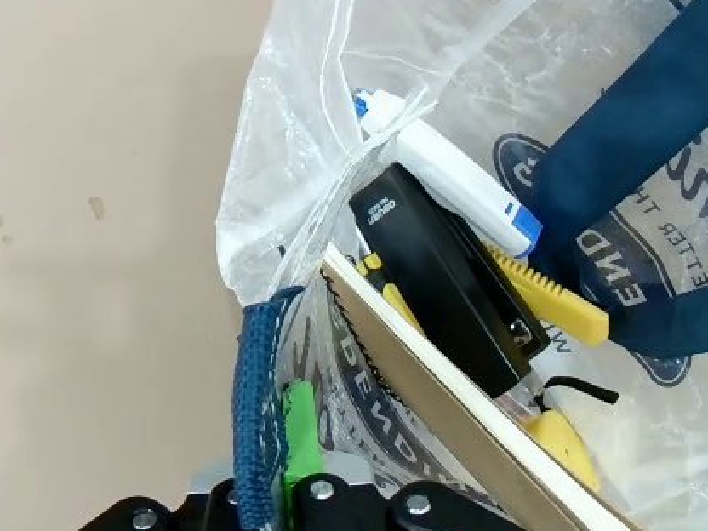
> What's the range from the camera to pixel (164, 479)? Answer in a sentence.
Its depth is about 12.6 inches.
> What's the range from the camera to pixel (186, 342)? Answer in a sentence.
Its depth is about 12.8 inches.
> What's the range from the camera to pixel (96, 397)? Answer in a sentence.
Its depth is about 12.3 inches.
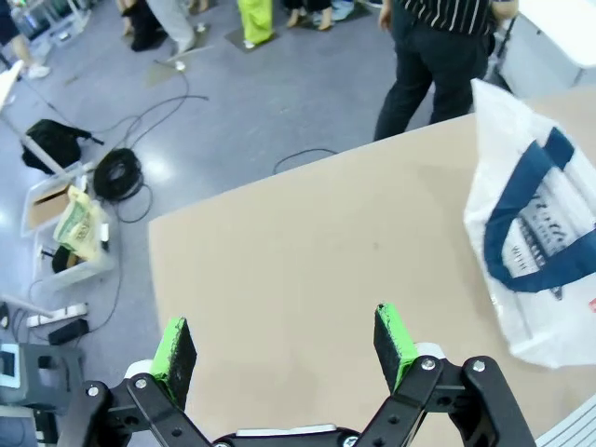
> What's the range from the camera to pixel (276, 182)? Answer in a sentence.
Its depth is about 23.6 inches.
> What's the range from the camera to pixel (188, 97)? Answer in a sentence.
Its depth is about 79.3 inches.
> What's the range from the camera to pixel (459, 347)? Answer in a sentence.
Its depth is about 17.3 inches.
